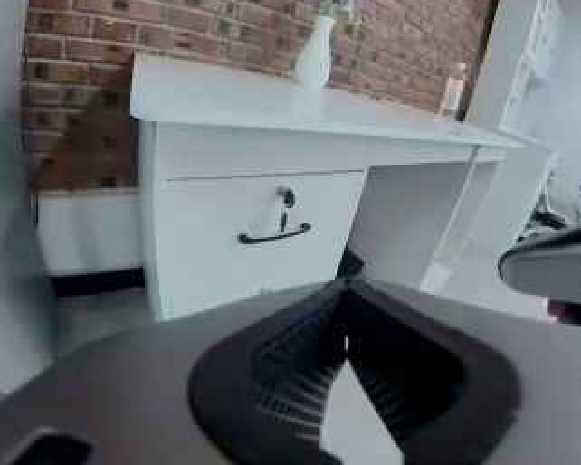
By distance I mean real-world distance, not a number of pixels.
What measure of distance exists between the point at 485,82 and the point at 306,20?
131.0 cm

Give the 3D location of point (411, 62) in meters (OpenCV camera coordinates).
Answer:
(0.557, -0.782, 1.022)

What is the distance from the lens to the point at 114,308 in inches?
34.00

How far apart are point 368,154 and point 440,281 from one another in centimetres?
96.1

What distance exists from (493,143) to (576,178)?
7.476 ft

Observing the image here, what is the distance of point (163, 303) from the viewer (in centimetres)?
38.5

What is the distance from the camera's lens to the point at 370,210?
1113 millimetres

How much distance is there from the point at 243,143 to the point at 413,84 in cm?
120.8

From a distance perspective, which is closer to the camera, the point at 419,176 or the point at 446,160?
the point at 446,160

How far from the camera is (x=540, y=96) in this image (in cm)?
161.8

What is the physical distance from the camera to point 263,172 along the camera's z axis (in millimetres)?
341

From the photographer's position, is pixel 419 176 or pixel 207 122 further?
pixel 419 176

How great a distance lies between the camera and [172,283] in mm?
373

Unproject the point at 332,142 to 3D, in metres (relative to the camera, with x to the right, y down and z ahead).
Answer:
(0.056, -0.125, 0.365)

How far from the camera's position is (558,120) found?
160.2cm

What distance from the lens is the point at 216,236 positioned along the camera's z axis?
363 millimetres

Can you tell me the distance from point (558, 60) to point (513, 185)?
65.49 inches

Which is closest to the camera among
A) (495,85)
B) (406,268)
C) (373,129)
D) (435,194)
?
(373,129)

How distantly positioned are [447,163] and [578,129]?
2222 millimetres

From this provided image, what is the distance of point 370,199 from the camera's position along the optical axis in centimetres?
110.0

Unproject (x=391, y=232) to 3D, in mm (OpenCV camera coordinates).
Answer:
(392, 12, 1041)

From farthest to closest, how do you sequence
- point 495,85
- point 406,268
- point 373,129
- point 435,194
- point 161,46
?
point 495,85 → point 406,268 → point 435,194 → point 161,46 → point 373,129
